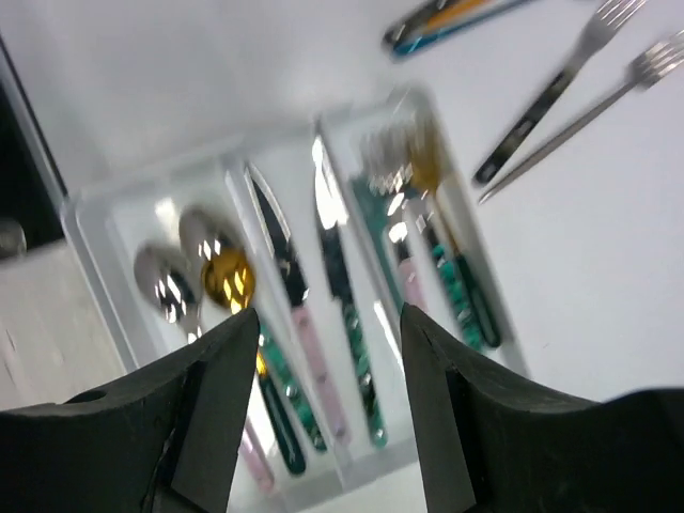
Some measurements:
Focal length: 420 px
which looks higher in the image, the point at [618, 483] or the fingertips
In the image, the fingertips appear higher than the point at [618, 483].

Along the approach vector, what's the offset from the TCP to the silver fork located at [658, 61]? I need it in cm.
The forward distance from the fingertips along the approach axis to the silver fork located at [658, 61] is 26.2 centimeters.

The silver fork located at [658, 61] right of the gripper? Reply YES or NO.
YES.

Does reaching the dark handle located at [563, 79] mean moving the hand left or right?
To bring the tool in line with the dark handle located at [563, 79], nudge it right.

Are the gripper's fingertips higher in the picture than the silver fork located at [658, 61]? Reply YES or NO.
NO.

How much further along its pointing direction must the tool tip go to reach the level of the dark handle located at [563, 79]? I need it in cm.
The remaining forward travel before the fingers are even with the dark handle located at [563, 79] is 24.0 centimeters.

